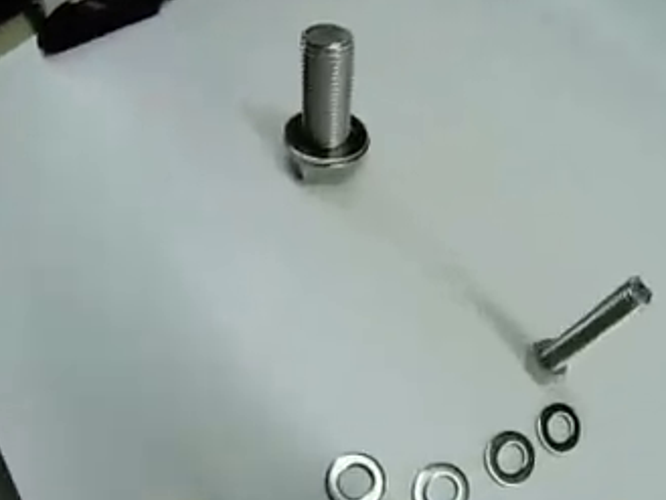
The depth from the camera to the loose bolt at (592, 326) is 4.5 inches.
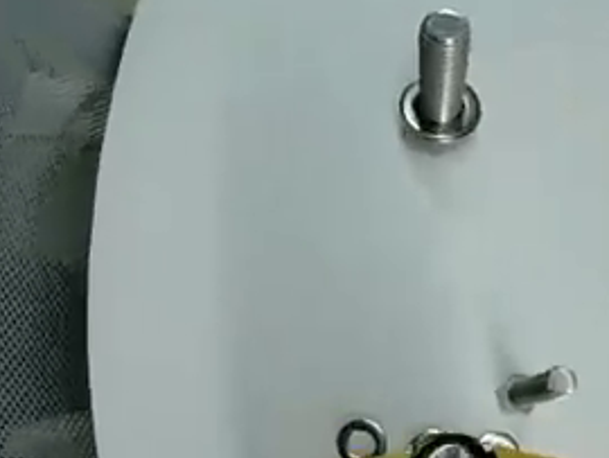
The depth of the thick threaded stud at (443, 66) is 6.7 inches.
